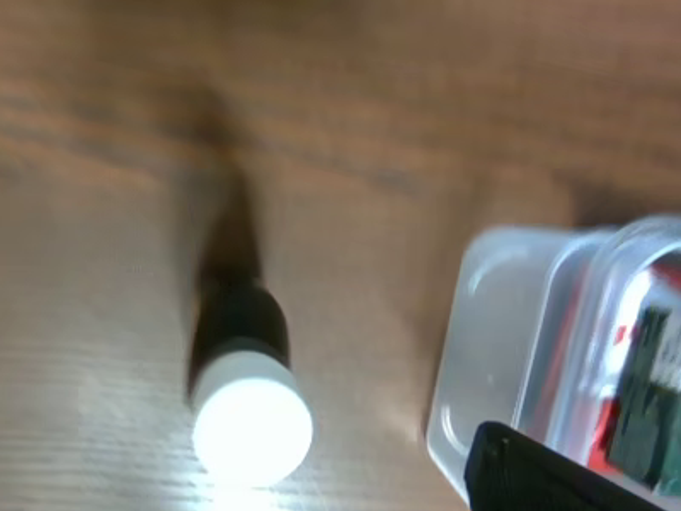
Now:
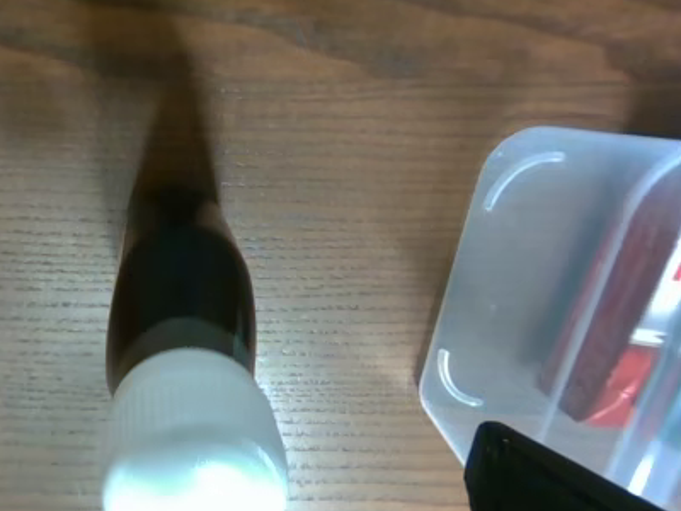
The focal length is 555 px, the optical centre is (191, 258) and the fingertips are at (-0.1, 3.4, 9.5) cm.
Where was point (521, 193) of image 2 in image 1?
[496, 279]
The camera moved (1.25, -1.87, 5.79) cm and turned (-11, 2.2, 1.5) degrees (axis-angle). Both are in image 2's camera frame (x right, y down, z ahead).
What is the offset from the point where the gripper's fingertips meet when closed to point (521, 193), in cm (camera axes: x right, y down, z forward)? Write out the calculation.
Same point in image 1: (496, 279)
Lens distortion: small
Without the rotation = (496, 279) rotated by (11, -2.2, -1.5) degrees = (471, 165)
Disparity in x = 471 - 521 = -50 px
Pixels from centre = 471 - 191 = 280 px
Depth = (focal length * move right - pixels from centre * move ahead) / disparity = (555 * 1.25 - 280 * 5.79) / (-50) = (693.75 - 1621.2) / (-50) = -927.45 / (-50) = 18.5 cm
Right of the camera = (x - centre x) * depth / focal length = (521 - 191) * 18.5 / 555 = 11.0 cm
Down from the camera = (y - centre y) * depth / focal length = (193 - 258) * 18.5 / 555 = -2.2 cm
From the fingertips = (right, down, depth) - fingertips = (11.0, -2.2, 18.5) - (-0.1, 3.4, 9.5) = (11.1, -5.6, 9.0) cm
Between the fingers? no
